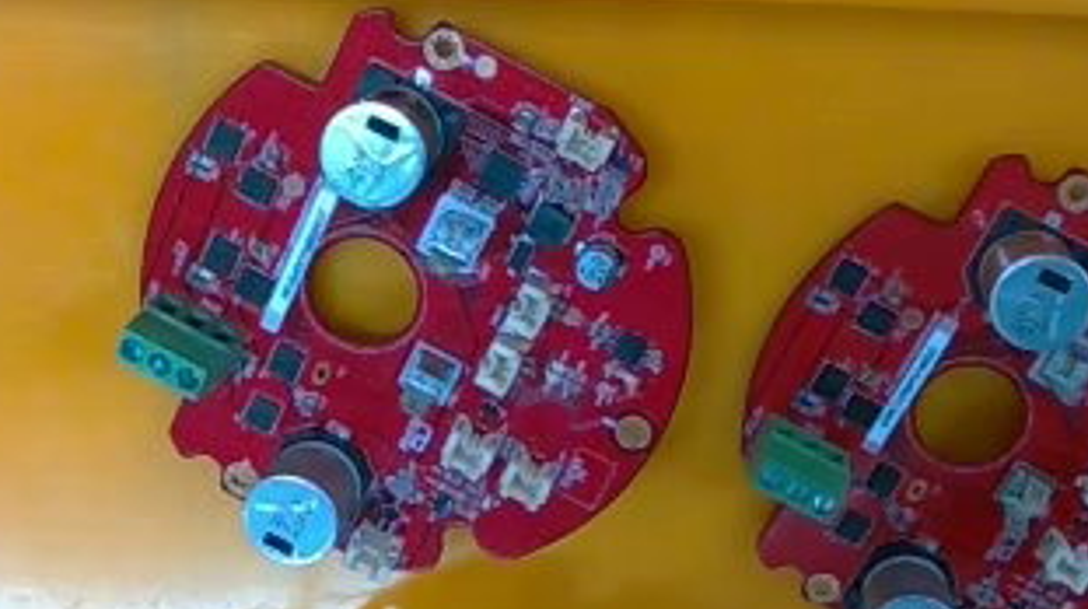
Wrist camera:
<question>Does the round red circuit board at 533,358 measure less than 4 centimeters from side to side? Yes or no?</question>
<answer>No</answer>
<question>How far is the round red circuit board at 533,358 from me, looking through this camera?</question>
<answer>0.226 meters</answer>
